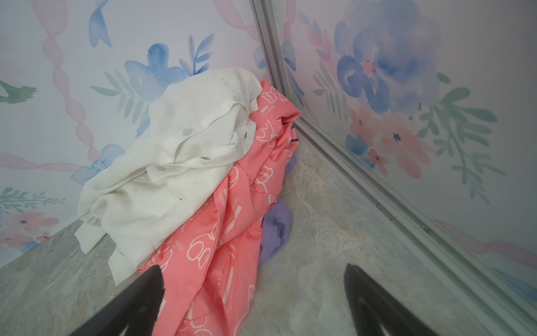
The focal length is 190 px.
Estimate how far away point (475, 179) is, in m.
0.199
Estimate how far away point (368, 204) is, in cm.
28.7
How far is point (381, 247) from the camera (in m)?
0.250
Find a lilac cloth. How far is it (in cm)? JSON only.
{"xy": [276, 224], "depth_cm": 29.0}
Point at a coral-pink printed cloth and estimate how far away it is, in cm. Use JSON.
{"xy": [232, 232], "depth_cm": 26.0}
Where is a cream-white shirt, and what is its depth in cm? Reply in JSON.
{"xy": [179, 162], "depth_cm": 25.0}
